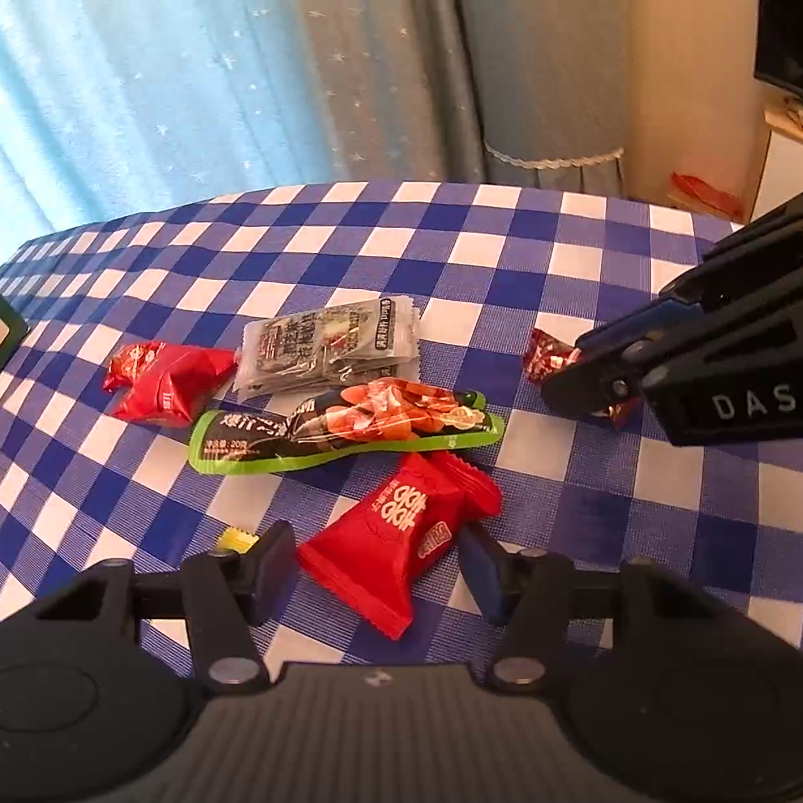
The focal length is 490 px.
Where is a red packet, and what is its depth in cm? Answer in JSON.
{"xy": [366, 558], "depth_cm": 14.7}
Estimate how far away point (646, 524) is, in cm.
15.4
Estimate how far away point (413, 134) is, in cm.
100.6
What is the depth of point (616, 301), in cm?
21.3
